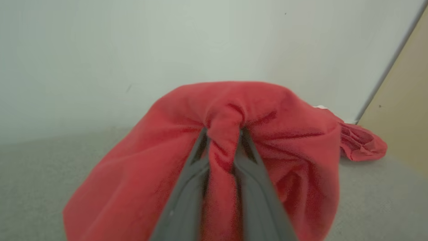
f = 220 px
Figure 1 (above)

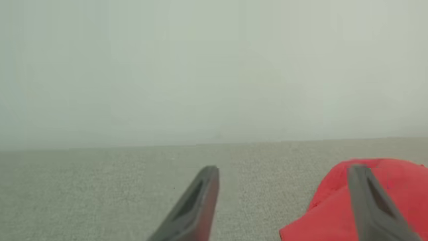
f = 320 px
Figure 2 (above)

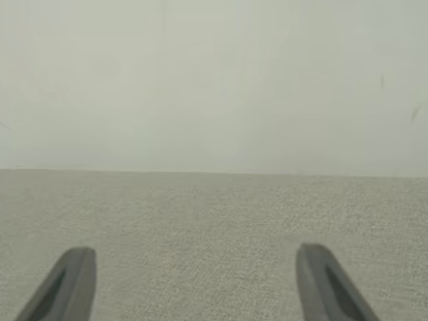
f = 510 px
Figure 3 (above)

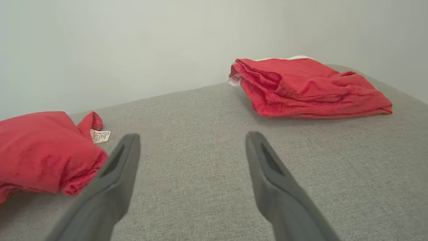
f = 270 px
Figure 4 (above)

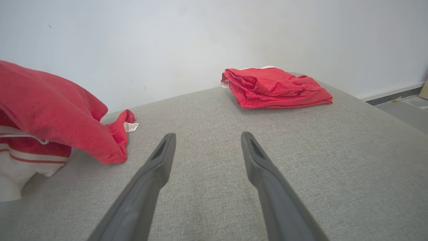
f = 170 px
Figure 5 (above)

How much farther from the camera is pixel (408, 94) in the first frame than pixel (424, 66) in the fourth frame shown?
39.4 centimeters
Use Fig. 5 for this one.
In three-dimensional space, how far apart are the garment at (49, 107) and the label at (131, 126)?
approximately 14.8 centimeters
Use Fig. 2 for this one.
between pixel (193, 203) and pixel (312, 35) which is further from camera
pixel (312, 35)
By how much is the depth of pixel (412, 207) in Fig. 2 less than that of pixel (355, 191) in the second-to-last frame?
5.7 centimeters
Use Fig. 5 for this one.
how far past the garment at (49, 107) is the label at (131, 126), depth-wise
approximately 14.6 centimeters
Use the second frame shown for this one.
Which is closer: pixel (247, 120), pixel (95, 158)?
pixel (95, 158)
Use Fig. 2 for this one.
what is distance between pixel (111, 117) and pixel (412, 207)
approximately 43.2 centimeters
